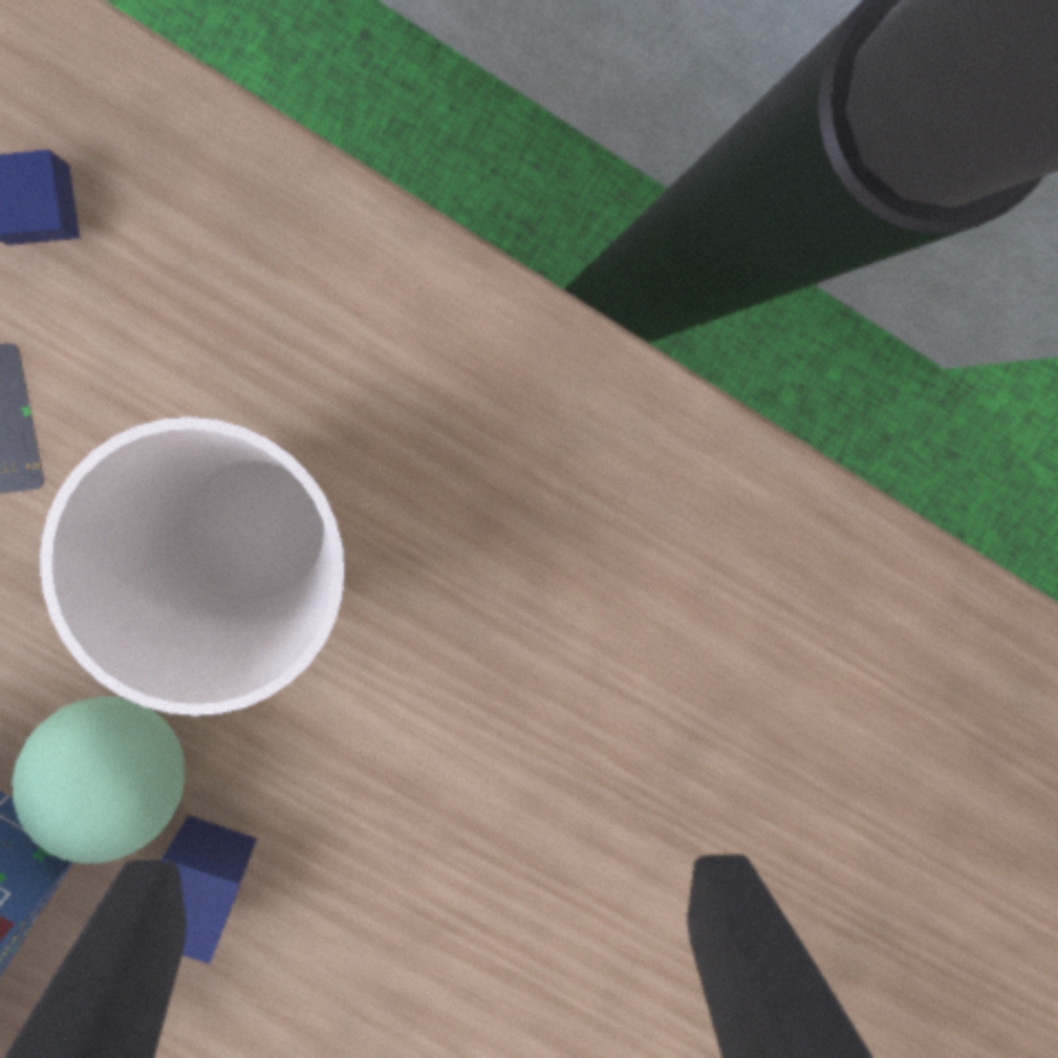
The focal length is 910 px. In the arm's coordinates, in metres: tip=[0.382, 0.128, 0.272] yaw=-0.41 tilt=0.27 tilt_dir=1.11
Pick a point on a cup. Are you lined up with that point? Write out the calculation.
Cup: pixel (192, 565)
Where the gripper would land: (427, 570)
Gap right in the picture ≈ -0.086 m
Gap up in the picture ≈ 0.003 m
Picture right, in the arm's axes = (cos(yaw), sin(yaw)) = (cos(-0.41), sin(-0.41)) = (0.917, -0.399)
Picture up, in the arm's axes = (-sin(yaw), cos(yaw)) = (0.399, 0.917)
Move = gap right × picture right + gap up × picture up = -0.086 × (0.917, -0.399) + 0.003 × (0.399, 0.917) = (-0.078, 0.037) m
New position = tip + move = (0.382, 0.128) + (-0.078, 0.037) = (0.304, 0.165) m
Length of the move = √((-0.078)² + 0.037²) = 0.086 m
Lined up (within 0.02 m)? 0.086 ≥ 0.02, so no
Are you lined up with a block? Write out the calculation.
Block: pixel (208, 880)
Where the gripper would land: (427, 570)
Gap right in the picture ≈ -0.077 m
Gap up in the picture ≈ -0.104 m
Picture right, in the arm's axes = (cos(yaw), sin(yaw)) = (cos(-0.41), sin(-0.41)) = (0.917, -0.399)
Picture up, in the arm's axes = (-sin(yaw), cos(yaw)) = (0.399, 0.917)
Move = gap right × picture right + gap up × picture up = -0.077 × (0.917, -0.399) + (-0.104) × (0.399, 0.917) = (-0.112, -0.065) m
New position = tip + move = (0.382, 0.128) + (-0.112, -0.065) = (0.270, 0.063) m
Length of the move = √((-0.112)² + (-0.065)²) = 0.129 m
Lined up (within 0.02 m)? 0.129 ≥ 0.02, so no
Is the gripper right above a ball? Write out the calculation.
Ball: pixel (98, 779)
Where the gripper would land: (427, 570)
Gap right in the picture ≈ -0.107 m
Gap up in the picture ≈ -0.060 m
Picture right, in the arm's axes = (cos(yaw), sin(yaw)) = (cos(-0.41), sin(-0.41)) = (0.917, -0.399)
Picture up, in the arm's axes = (-sin(yaw), cos(yaw)) = (0.399, 0.917)
Move = gap right × picture right + gap up × picture up = -0.107 × (0.917, -0.399) + (-0.060) × (0.399, 0.917) = (-0.122, -0.012) m
New position = tip + move = (0.382, 0.128) + (-0.122, -0.012) = (0.260, 0.116) m
Length of the move = √((-0.122)² + (-0.012)²) = 0.123 m
Lined up (within 0.02 m)? 0.123 ≥ 0.02, so no
